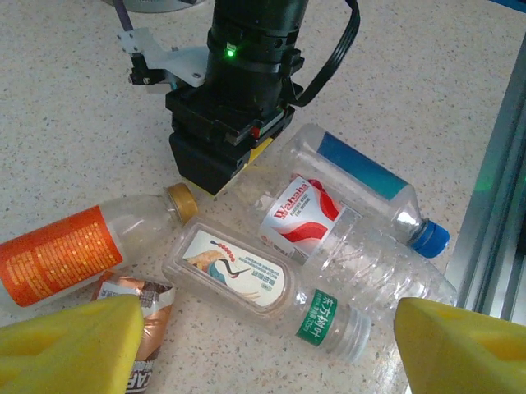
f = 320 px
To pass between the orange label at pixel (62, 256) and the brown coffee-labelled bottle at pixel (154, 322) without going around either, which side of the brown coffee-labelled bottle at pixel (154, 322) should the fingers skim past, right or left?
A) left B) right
A) left
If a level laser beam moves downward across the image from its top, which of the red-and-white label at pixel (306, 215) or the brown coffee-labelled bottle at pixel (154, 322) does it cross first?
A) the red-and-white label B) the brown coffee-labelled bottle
A) the red-and-white label
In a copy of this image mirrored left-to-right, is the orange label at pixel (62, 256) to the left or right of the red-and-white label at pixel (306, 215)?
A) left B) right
B) right
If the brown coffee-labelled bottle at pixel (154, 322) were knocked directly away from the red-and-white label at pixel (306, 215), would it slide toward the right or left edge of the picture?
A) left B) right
A) left
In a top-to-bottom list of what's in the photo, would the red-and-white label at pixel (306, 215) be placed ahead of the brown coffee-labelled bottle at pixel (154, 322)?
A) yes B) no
A) yes
